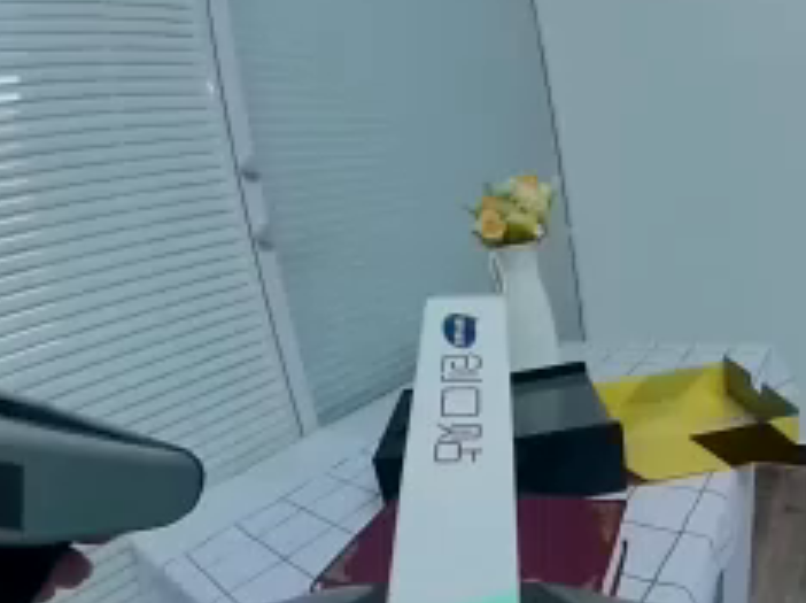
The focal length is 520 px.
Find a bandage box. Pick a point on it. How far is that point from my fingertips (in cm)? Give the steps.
Where the fingertips would meet: at (425, 573), depth ≈ 10.7 cm
Bandage box: at (459, 559), depth ≈ 9.7 cm
Ahead = object depth − fingertip depth = 9.7 − 10.7 = -1.0 cm
Right of the fingertips ≈ 0.7 cm
Down from the fingertips ≈ -0.8 cm
Straight-line distance = √(ahead² + right² + down²) = √((-1.0)² + 0.7² + (-0.8)²) = 1.5 cm
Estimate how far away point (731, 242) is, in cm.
147.9
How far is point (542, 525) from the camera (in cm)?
41.4
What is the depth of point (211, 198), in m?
0.73
